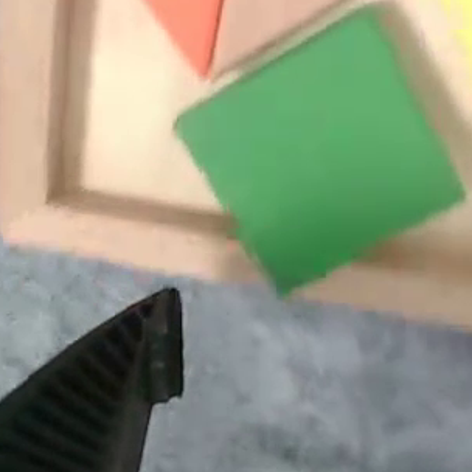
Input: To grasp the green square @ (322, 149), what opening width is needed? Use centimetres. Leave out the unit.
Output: 3.8
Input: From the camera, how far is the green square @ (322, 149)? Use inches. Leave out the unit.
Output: 4.7
